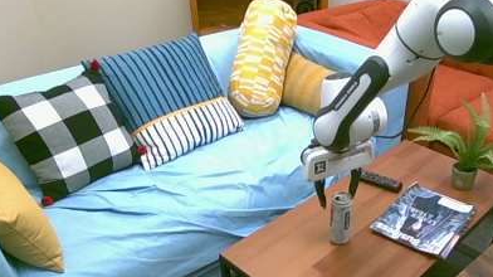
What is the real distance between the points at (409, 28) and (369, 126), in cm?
26.0
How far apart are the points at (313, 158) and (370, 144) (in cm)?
15.9
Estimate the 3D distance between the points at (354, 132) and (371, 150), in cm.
23.0
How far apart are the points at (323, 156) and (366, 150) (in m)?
0.127
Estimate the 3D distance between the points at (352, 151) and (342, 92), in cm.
28.3
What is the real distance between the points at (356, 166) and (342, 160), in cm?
5.2
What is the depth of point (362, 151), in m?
1.276
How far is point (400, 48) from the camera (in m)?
0.899
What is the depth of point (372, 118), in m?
1.087
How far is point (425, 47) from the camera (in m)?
0.874
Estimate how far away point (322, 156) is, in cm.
121.5
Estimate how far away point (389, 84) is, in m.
0.937
